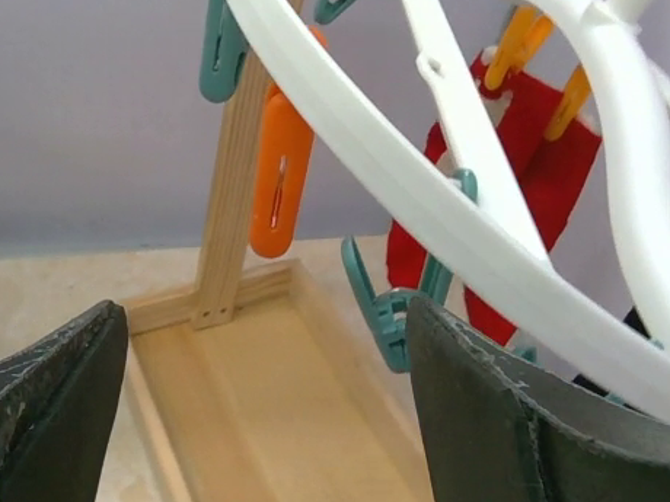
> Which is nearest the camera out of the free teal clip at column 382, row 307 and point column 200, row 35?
free teal clip at column 382, row 307
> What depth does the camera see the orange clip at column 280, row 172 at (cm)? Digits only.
20
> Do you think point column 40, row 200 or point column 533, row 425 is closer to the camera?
point column 533, row 425
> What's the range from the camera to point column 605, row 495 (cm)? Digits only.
6
